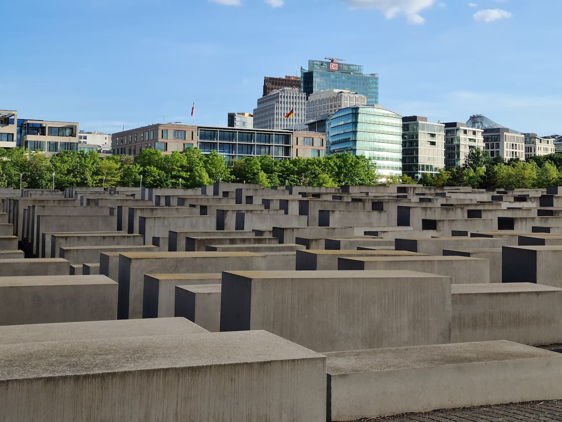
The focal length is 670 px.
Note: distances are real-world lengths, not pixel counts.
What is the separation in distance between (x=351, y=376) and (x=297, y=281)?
294cm

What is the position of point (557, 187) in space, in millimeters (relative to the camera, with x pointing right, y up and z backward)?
(21285, 1798, -51267)

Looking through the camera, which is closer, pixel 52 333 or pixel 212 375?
pixel 212 375

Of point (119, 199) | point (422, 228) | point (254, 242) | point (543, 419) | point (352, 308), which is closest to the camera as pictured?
point (543, 419)

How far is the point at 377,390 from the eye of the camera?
7.42m

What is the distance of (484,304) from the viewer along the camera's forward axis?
1209 centimetres

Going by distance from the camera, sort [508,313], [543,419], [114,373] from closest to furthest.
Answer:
[114,373] < [543,419] < [508,313]

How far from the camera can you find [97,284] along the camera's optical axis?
1171 cm

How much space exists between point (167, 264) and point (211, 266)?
3.24 ft

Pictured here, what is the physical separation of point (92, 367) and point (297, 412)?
1975 mm

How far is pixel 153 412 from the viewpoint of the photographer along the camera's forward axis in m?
5.90

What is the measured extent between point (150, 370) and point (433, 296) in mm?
6372

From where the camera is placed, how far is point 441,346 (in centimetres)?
893

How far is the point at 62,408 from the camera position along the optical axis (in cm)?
559

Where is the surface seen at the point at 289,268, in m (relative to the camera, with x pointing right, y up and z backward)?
(0.22, -1.48, -17.37)

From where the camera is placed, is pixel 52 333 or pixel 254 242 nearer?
pixel 52 333

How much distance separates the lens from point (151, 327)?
337 inches

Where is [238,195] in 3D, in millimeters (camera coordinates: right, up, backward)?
(-2498, 898, -39449)

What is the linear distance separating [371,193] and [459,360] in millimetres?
44674

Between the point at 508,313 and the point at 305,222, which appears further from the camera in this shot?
the point at 305,222

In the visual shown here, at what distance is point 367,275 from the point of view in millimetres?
10952

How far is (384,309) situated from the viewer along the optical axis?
35.1 ft

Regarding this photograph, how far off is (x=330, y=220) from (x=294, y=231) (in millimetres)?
4813
